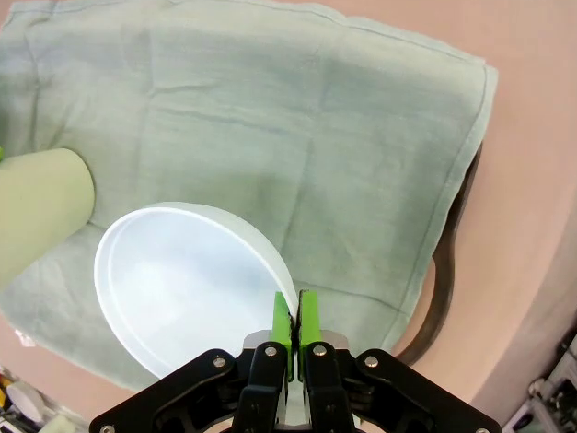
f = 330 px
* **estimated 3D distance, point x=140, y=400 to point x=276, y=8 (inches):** 8.4
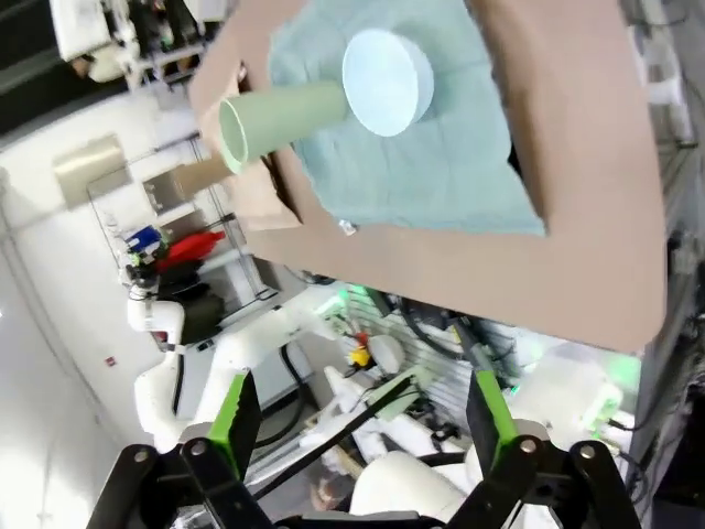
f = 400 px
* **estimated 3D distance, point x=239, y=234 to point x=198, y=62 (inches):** 83.8
